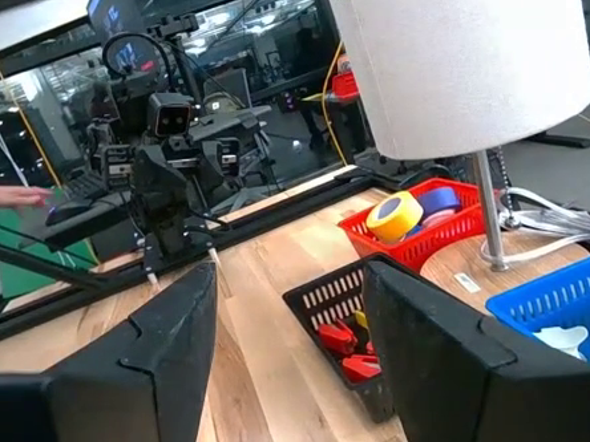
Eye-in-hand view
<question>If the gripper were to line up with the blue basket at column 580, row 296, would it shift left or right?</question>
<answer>right</answer>
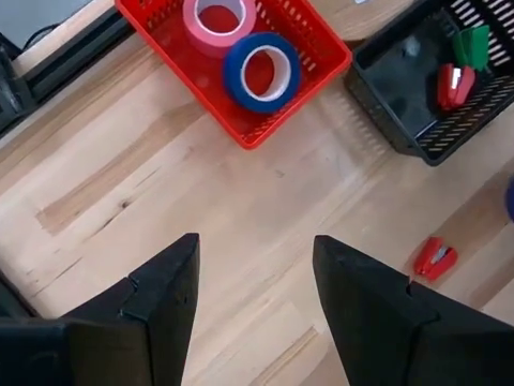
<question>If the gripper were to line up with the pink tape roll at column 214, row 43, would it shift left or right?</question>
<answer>left</answer>
